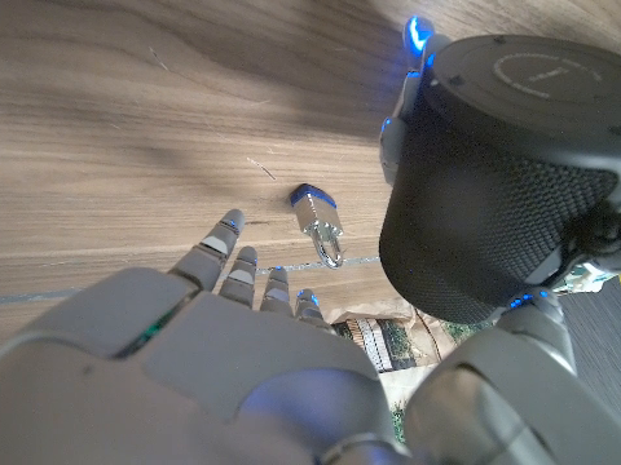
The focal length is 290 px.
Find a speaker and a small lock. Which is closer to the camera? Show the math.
Speaker: pixel (512, 154), depth ≈ 9.2 cm
Small lock: pixel (315, 204), depth ≈ 27.0 cm
Comparison: 9.2 < 27.0
Answer: speaker
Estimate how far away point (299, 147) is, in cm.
23.2
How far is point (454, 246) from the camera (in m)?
0.120
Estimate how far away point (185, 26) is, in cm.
14.6
